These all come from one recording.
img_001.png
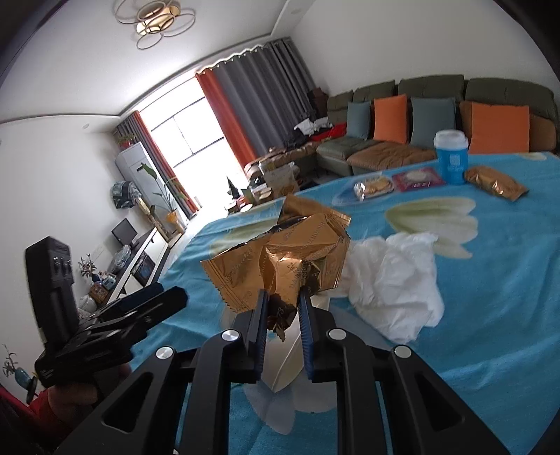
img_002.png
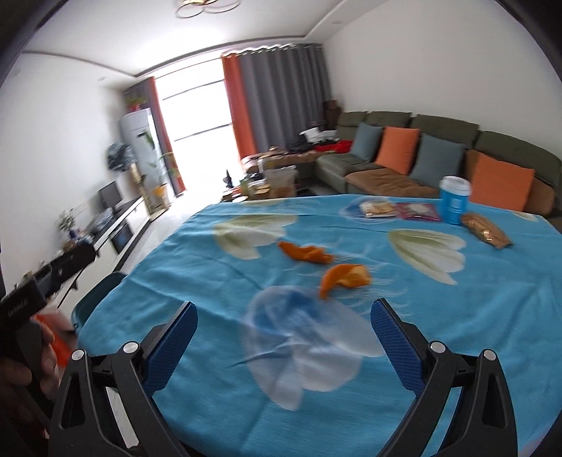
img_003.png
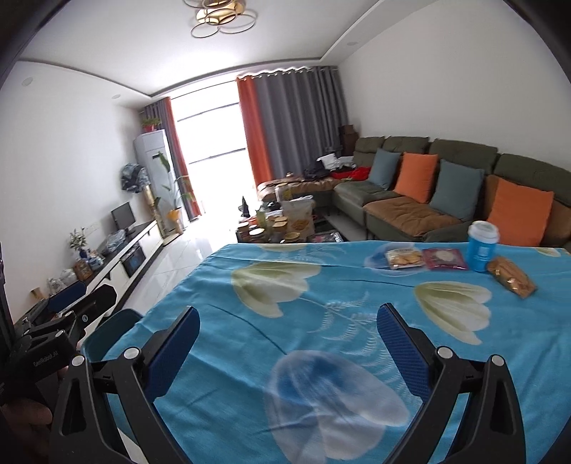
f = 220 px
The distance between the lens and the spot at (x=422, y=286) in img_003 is 0.28 metres.
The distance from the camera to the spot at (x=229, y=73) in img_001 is 2.66 metres.
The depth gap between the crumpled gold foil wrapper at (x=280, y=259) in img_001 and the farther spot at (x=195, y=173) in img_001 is 3.46 metres.
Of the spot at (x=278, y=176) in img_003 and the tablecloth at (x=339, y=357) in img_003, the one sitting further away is the spot at (x=278, y=176) in img_003.
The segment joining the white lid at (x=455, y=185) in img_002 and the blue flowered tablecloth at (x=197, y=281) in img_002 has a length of 0.43 metres.
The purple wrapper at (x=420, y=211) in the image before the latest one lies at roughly 0.33 metres from the camera.
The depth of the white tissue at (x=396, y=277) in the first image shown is 0.14 metres.
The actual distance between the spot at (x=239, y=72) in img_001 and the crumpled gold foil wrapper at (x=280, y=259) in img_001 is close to 3.90 metres.
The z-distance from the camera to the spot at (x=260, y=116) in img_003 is 3.11 metres.
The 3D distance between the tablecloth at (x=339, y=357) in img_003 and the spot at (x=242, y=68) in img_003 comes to 3.71 metres.
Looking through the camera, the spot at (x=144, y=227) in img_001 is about 2.84 metres away.
